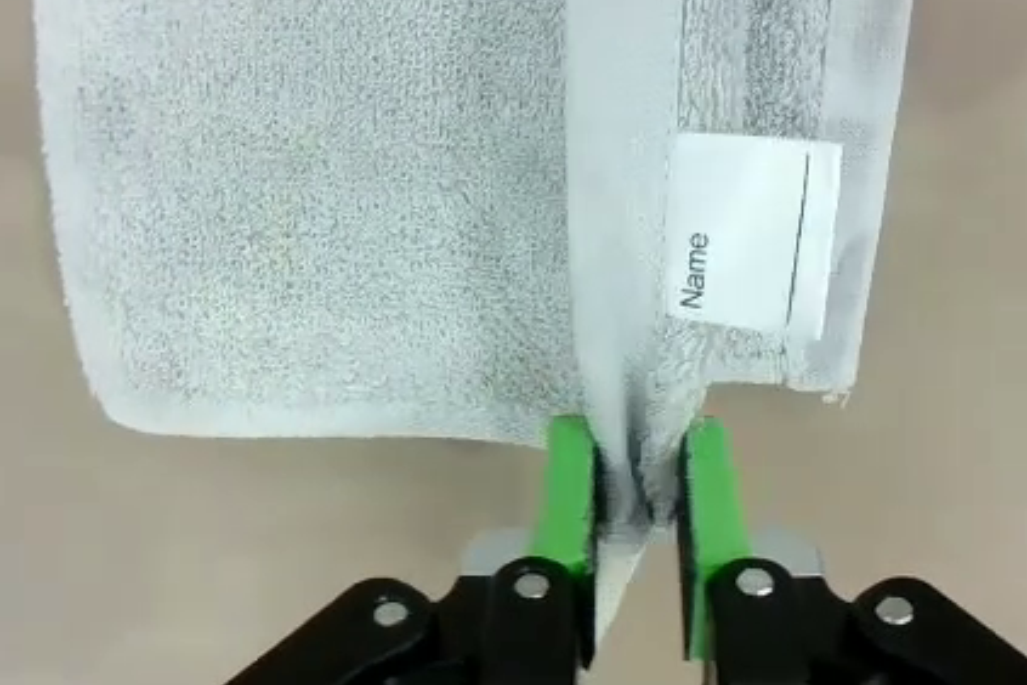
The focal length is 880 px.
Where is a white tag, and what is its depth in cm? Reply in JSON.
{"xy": [749, 197], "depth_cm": 15.7}
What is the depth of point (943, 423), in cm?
21.1
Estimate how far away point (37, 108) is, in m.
0.157
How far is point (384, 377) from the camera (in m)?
0.185
